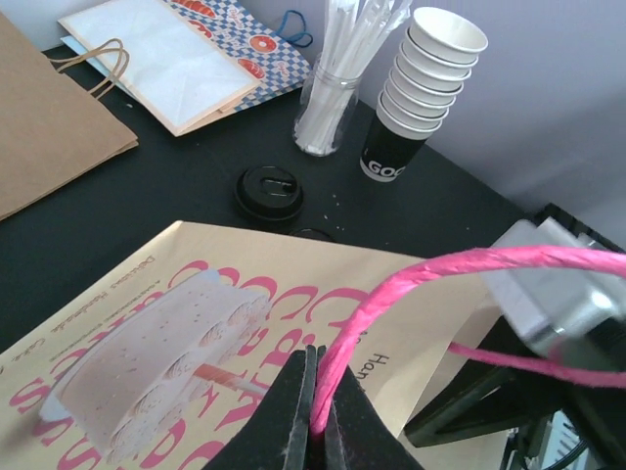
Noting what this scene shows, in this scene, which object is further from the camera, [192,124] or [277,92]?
[277,92]

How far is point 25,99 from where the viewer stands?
0.448 metres

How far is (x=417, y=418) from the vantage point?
0.609ft

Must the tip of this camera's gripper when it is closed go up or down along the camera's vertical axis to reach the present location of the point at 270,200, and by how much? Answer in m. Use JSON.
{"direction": "up", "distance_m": 0.076}

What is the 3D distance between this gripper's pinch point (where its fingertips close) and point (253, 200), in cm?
36.3

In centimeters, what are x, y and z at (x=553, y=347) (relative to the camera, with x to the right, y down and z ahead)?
(6.7, 3.1, 10.6)

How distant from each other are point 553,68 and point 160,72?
54.3 centimetres

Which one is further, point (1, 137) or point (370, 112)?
point (370, 112)

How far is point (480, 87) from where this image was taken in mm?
593

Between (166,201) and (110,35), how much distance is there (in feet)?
0.953

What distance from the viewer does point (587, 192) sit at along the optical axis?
593 millimetres

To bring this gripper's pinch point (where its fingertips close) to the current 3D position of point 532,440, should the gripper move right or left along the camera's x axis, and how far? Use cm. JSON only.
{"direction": "right", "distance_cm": 22.3}

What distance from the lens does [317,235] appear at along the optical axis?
0.459 metres

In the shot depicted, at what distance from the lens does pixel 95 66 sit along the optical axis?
1.718 feet

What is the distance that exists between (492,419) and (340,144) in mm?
471

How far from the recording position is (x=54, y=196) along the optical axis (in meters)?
0.417

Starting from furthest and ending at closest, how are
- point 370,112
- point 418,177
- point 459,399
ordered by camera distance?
point 370,112 > point 418,177 > point 459,399

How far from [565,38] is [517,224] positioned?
520 millimetres

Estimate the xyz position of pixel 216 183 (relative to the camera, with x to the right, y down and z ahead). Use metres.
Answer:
(-0.123, -0.067, 0.483)

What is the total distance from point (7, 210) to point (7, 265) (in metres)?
0.064

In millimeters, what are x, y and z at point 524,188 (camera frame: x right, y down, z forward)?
(357, -83, 647)

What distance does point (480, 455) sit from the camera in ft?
0.586

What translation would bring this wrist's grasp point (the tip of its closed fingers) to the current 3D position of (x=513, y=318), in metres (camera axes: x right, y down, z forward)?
(0.059, -0.009, 0.019)

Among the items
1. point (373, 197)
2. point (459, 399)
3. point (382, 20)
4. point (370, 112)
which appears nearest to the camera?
point (459, 399)

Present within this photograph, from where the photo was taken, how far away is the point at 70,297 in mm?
362

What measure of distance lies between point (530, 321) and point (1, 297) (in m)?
0.423

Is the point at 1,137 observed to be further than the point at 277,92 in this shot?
No
